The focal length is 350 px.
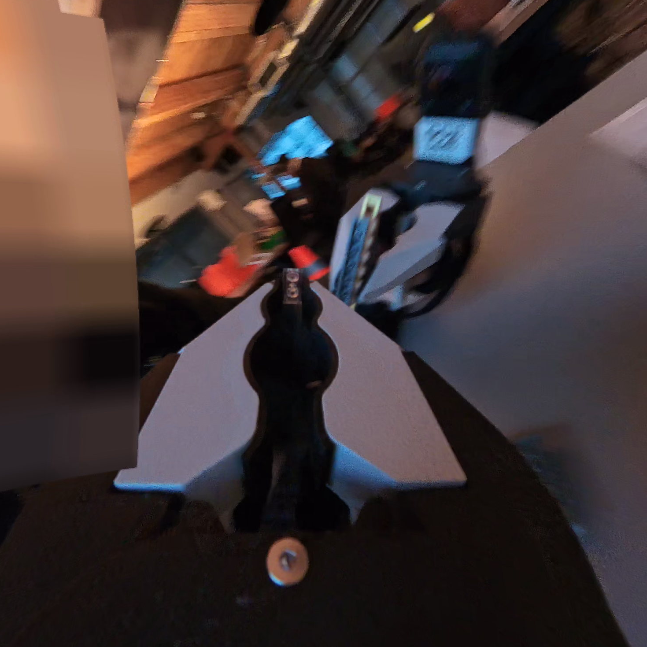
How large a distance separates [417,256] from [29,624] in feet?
0.657

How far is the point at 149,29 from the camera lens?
8.555ft

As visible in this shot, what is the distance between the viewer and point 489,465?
0.233ft

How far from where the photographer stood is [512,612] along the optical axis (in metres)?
0.049

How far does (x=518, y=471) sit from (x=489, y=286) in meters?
0.314

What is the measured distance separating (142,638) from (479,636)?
41 mm

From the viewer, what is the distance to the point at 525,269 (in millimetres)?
333

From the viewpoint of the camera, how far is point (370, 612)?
0.047 metres

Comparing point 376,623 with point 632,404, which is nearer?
point 376,623

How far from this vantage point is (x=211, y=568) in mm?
49

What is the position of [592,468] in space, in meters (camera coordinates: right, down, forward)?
(0.127, 0.069, 0.184)

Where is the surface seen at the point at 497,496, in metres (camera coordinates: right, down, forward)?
(0.030, 0.030, 0.066)

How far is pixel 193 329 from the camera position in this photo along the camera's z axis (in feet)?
1.407

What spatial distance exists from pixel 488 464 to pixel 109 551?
0.067m

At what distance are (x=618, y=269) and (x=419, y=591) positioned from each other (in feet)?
0.950

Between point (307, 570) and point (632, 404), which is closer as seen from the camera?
point (307, 570)

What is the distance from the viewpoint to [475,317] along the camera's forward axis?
33.4 centimetres

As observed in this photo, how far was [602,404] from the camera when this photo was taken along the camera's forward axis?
0.202 metres

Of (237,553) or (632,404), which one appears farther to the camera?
(632,404)

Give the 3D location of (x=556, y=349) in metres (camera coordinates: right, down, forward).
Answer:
(0.151, 0.016, 0.248)

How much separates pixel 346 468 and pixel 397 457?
0.033ft
